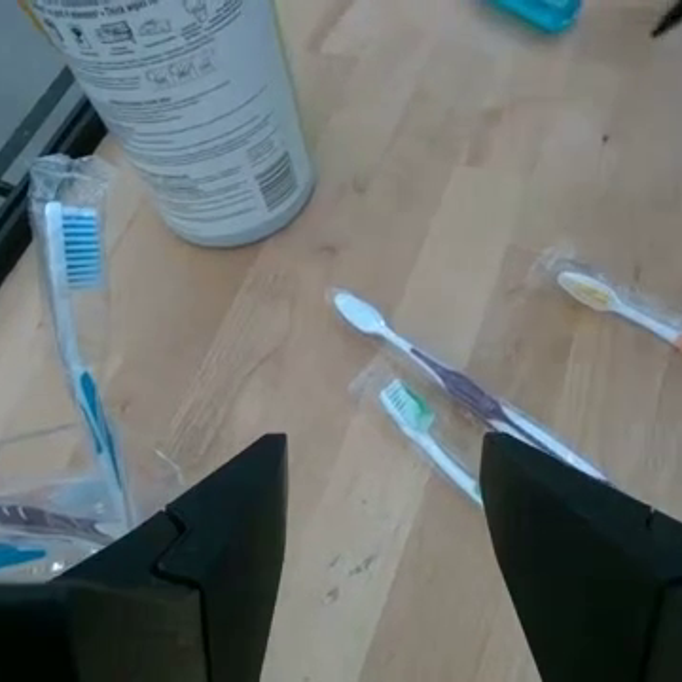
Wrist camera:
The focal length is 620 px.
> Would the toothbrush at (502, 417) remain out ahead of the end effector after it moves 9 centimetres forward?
yes
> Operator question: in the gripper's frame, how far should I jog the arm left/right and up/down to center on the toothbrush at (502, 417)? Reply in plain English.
In the end effector's frame, pointing the fingers straight at the toothbrush at (502, 417) calls for a shift of 7.6 centimetres right and 7.9 centimetres down.
